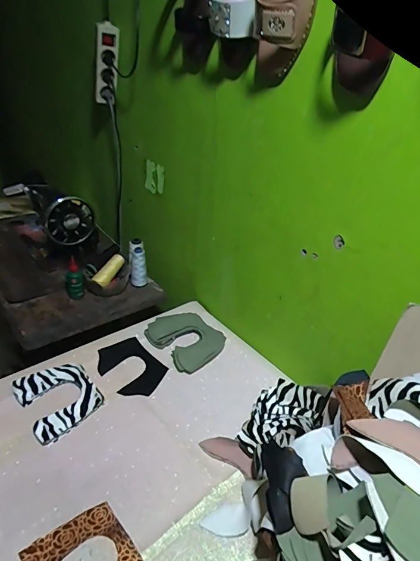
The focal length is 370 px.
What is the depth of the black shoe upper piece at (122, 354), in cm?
79.4
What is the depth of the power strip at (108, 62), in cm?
93.8
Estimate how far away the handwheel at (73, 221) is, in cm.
100.3
